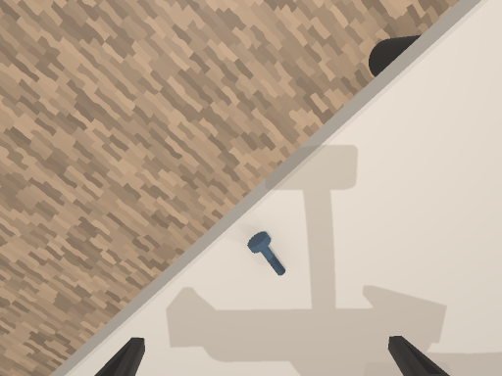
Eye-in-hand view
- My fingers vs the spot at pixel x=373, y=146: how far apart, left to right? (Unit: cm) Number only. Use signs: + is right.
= +6.4
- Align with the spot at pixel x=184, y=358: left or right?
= left
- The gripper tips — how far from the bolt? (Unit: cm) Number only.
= 6.1
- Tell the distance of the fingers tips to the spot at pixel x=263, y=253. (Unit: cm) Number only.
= 6.4
